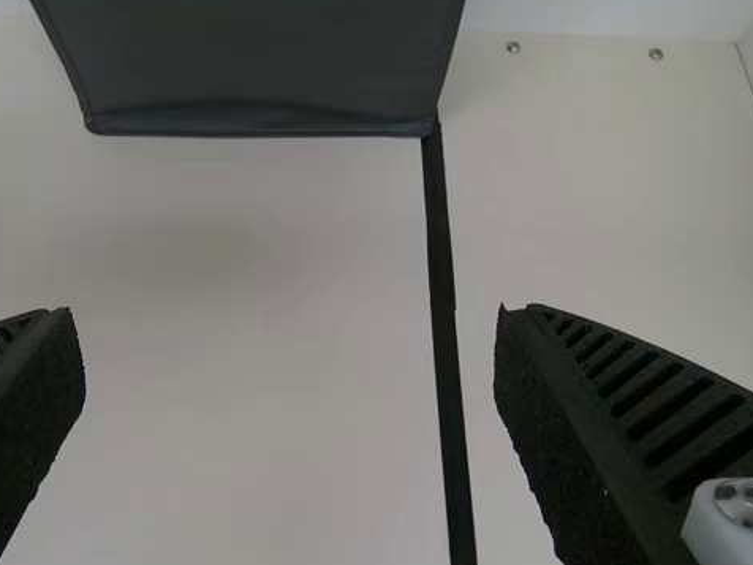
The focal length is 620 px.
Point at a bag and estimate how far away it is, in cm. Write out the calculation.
Location: (196, 19)
Edges: (41, 20), (459, 20)
Size in pixels = 459 − 41 = 418 px
Real size ≈ 29.0 cm
Distance = focal length × real size ÷ size in pixels = 620 × 29.0 ÷ 418 = 43.0 cm
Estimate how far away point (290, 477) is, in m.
0.416
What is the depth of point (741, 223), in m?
0.520
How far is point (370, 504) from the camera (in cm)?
41.1
